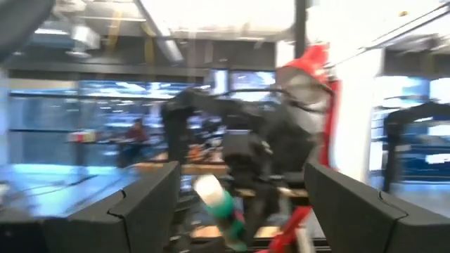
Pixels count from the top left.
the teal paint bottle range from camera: 0.27 meters
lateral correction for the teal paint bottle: left
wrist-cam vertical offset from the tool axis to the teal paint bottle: 0.12 meters down
